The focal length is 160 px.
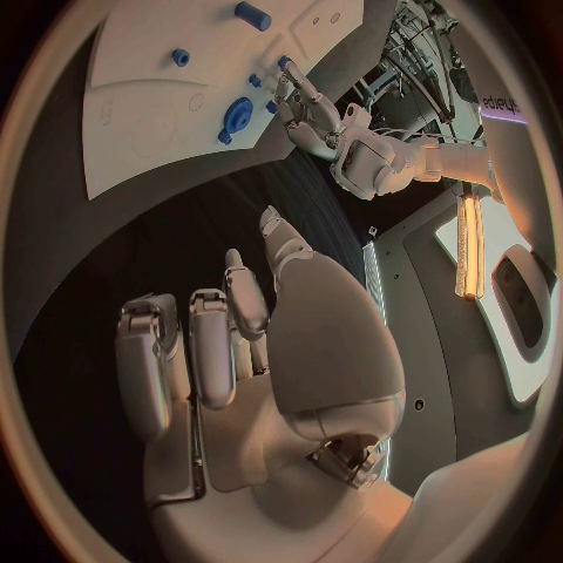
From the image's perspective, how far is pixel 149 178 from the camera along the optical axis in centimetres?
17.9

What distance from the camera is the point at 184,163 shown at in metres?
0.228

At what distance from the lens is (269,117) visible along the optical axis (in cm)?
31.0

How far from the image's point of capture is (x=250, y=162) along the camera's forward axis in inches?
18.27

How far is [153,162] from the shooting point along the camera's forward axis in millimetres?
158

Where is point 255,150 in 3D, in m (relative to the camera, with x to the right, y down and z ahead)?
(-0.067, -0.320, 0.419)

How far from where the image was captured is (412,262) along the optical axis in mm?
1601

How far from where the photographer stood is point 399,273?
1.678 meters

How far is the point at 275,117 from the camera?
0.335 m

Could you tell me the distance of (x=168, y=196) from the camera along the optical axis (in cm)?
25.0

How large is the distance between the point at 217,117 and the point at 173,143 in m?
0.082

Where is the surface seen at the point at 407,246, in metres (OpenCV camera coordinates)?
(1.881, -0.396, 1.798)

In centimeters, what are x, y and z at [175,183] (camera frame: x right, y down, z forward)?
(-19.4, -14.9, 24.3)
